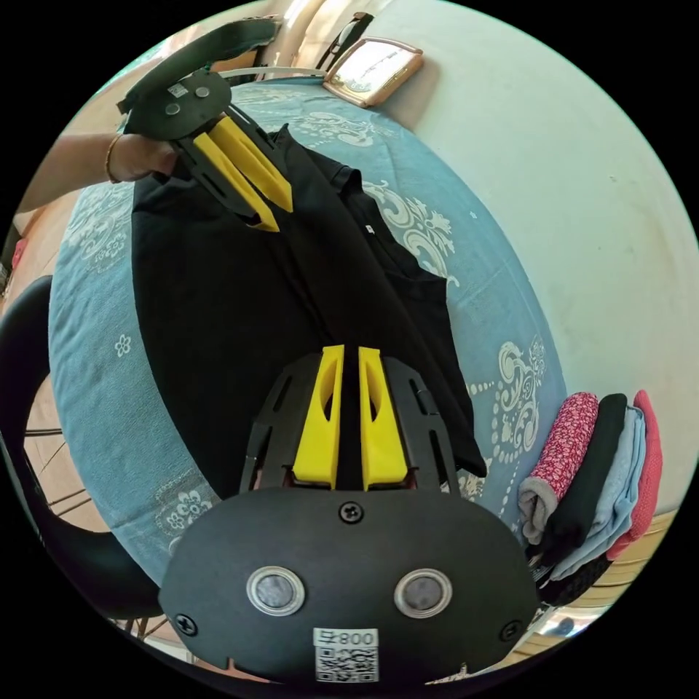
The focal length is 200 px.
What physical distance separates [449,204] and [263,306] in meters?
0.37

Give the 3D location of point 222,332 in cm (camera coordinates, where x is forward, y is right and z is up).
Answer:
(13.3, -9.6, 1.6)

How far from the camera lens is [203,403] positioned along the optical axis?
0.12m

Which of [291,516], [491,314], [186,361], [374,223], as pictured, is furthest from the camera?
[491,314]

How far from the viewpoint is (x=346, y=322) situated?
0.533 ft

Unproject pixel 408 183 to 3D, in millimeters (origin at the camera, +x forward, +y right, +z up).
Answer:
(259, 92, 281)

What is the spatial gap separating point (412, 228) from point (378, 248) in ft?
0.26

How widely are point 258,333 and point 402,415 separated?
0.387 ft

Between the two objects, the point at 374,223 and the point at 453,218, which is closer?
the point at 374,223

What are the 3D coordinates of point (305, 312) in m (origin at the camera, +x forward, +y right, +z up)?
(0.160, -0.038, 0.034)

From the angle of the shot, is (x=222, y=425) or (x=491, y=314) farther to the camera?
(x=491, y=314)

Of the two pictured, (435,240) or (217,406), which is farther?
(435,240)

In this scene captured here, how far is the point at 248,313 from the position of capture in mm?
143

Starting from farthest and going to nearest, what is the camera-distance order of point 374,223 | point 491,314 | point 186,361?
point 491,314, point 374,223, point 186,361

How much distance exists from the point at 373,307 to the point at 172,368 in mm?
162

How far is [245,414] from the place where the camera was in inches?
5.06

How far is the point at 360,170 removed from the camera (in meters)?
0.23

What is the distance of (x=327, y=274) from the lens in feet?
0.54

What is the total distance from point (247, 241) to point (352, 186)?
15.1cm

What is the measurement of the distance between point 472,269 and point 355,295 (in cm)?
22.1

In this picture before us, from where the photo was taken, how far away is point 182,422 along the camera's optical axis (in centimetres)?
10.8

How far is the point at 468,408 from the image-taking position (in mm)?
193

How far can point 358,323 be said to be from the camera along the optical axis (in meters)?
0.16
